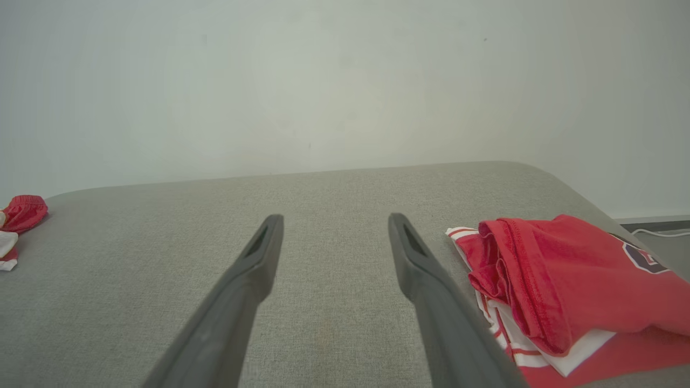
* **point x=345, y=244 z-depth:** 30.8 cm.
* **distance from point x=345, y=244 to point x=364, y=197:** 10.5 cm.
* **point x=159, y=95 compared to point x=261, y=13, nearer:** Point x=261, y=13.
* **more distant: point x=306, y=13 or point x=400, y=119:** Point x=400, y=119.
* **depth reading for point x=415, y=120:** 58.4 cm.
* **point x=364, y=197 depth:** 39.3 cm.
